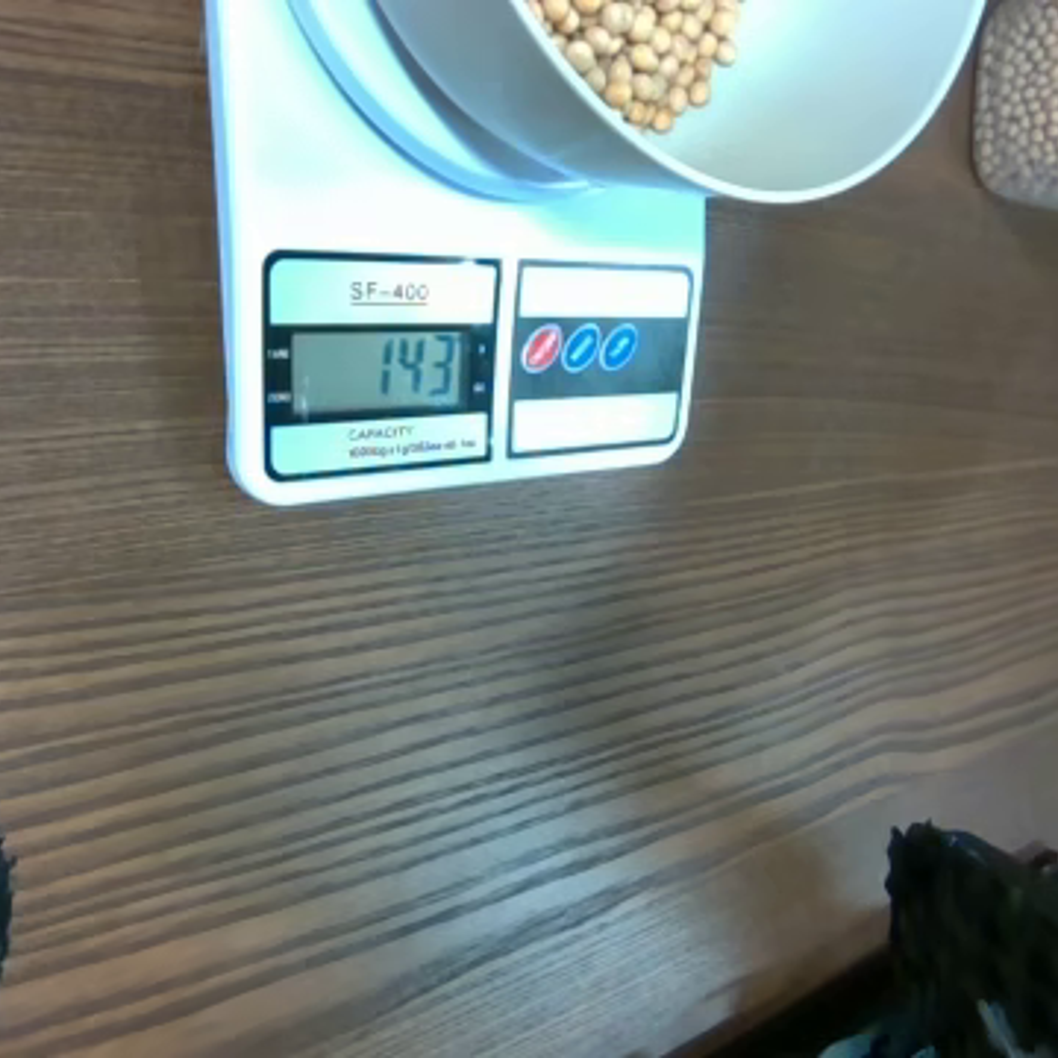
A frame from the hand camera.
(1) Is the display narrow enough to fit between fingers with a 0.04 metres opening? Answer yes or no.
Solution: yes
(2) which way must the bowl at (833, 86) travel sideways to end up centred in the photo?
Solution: left
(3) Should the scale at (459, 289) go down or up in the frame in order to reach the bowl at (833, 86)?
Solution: up
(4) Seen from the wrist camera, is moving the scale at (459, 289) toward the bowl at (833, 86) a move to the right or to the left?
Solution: right
